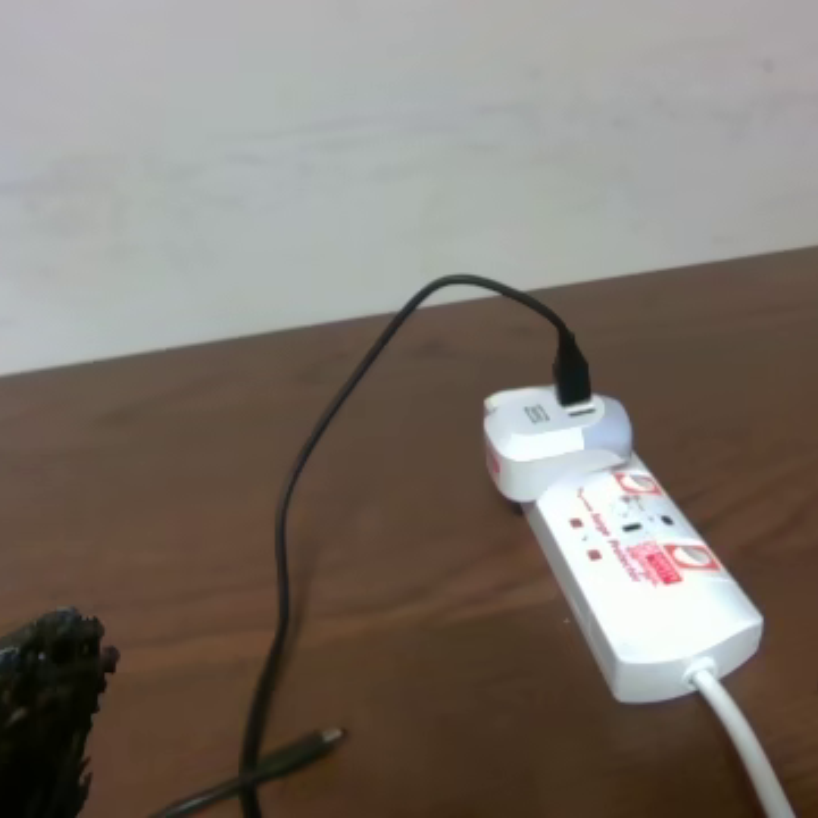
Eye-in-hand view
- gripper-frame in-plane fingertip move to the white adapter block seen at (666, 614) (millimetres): 83 to the right, 120 down
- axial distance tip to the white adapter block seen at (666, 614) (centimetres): 15
